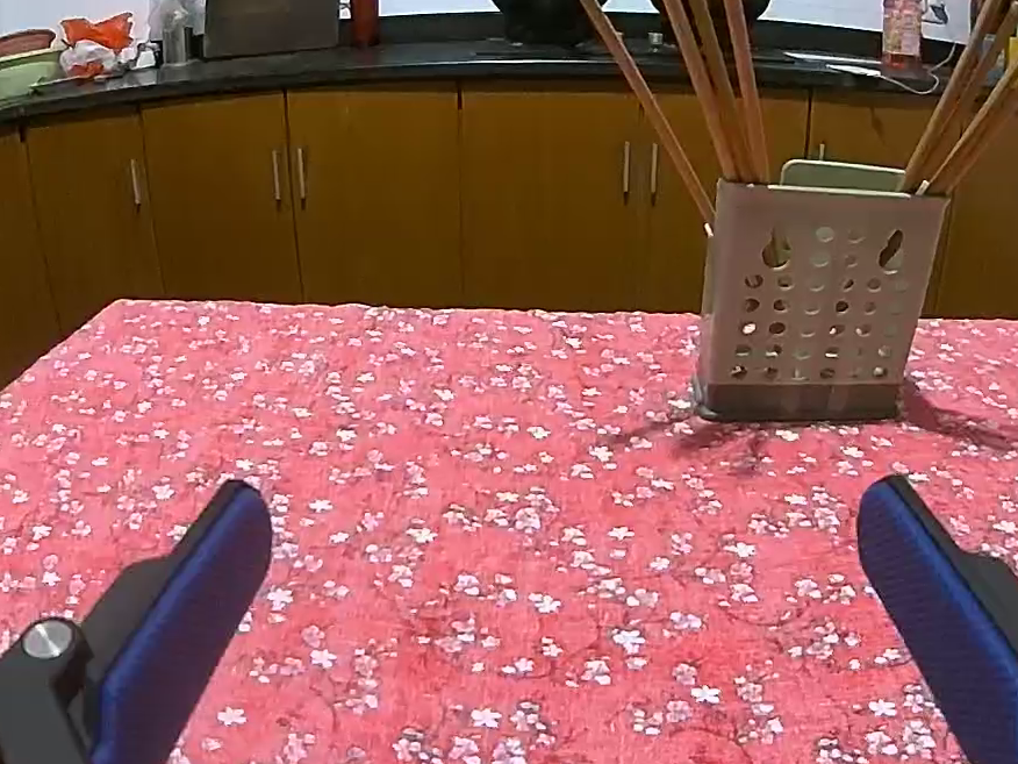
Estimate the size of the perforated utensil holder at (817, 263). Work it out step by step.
Physical span ≈ 15.6 cm
Opposite edges: (804, 420), (835, 163)
Span in pixels = √((835 - 804)² + (420 - 163)²) = 259 px
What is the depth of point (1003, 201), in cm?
155.7
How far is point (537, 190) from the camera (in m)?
1.505
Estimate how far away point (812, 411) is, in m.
0.408
